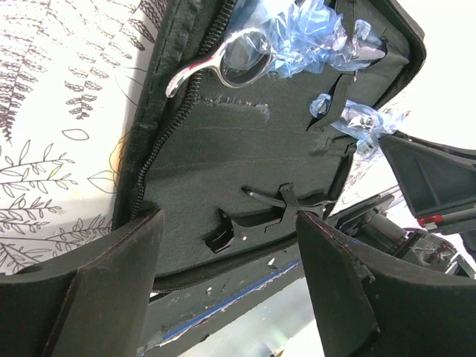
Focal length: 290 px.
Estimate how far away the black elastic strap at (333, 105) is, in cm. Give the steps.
Real size ≈ 4.0 cm
Opposite edges: (320, 128), (354, 73)
Size in the image = sqrt((354 - 320)^2 + (128 - 73)^2) = 65 px
Distance from the camera = focal length * real size / size in the image = 290 * 4.0 / 65 = 17.8 cm
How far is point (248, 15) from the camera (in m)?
0.105
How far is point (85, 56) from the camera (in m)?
0.093
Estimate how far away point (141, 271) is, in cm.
11.6
